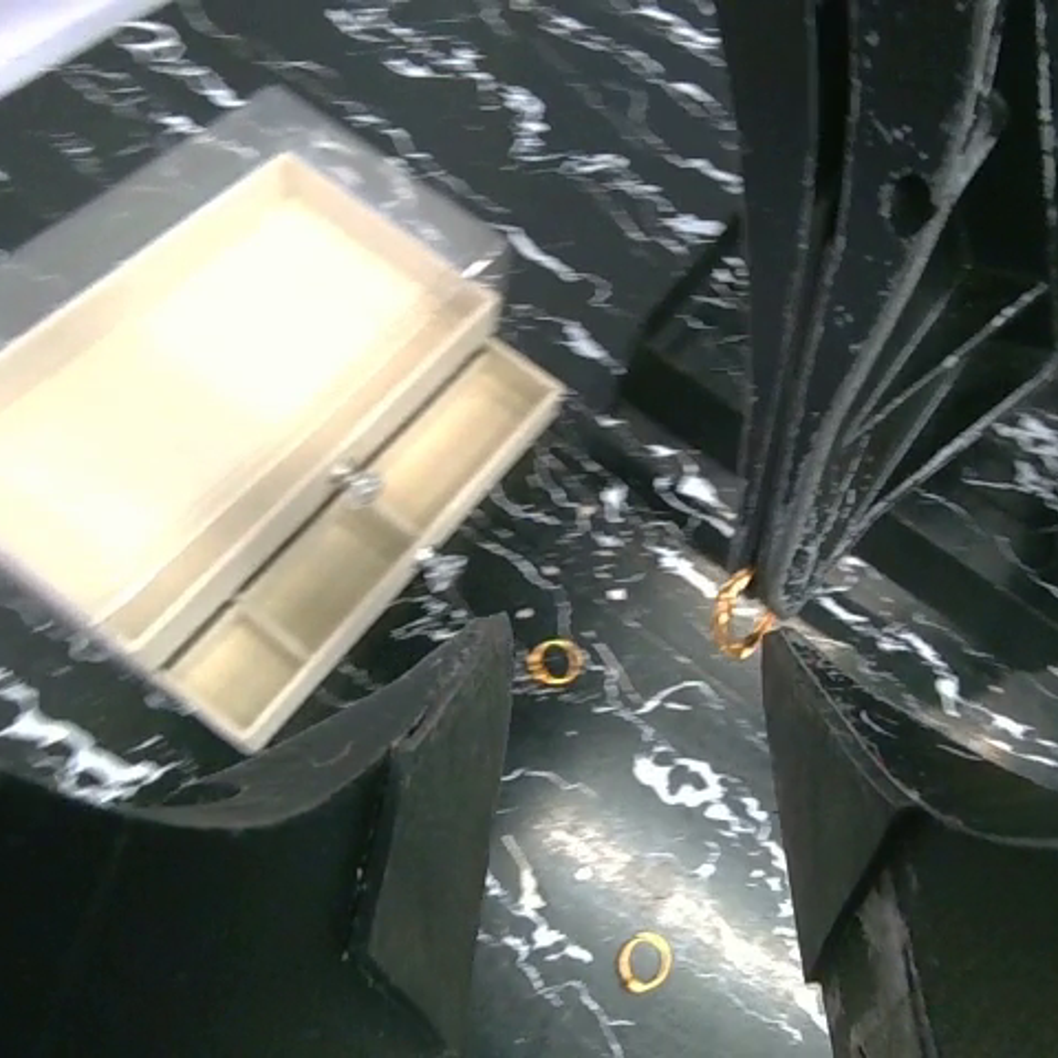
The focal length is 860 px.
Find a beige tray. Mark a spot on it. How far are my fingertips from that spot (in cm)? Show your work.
Where the fingertips would meet: at (640, 648), depth ≈ 14.9 cm
Beige tray: at (135, 452), depth ≈ 34.3 cm
Forward = object depth − fingertip depth = 34.3 − 14.9 = 19.4 cm
Right of the fingertips ≈ -20.6 cm
Down from the fingertips ≈ -5.3 cm
Straight-line distance = √(forward² + right² + down²) = √(19.4² + (-20.6)² + (-5.3)²) = 28.8 cm
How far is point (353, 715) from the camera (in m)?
0.099
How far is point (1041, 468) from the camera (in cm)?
54.9
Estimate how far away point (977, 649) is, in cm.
48.4
